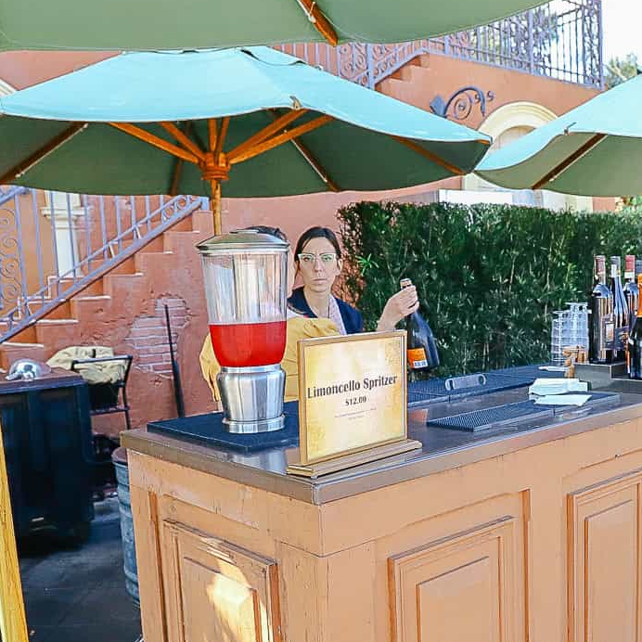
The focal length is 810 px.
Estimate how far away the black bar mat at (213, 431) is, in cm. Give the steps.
Edges: (147, 430), (298, 413)
Real size ≈ 37.2 cm
Size in the image = sqrt((298 - 147)^2 + (430 - 413)^2) = 152 px
Distance from the camera = focal length * real size / size in the image = 810 * 37.2 / 152 = 198.2 cm
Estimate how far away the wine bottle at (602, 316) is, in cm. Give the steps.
Edges: (603, 255), (601, 363)
Real size ≈ 37.1 cm
Size in the image = sqrt((603 - 601)^2 + (363 - 255)^2) = 108 px
Distance from the camera = focal length * real size / size in the image = 810 * 37.1 / 108 = 278.2 cm
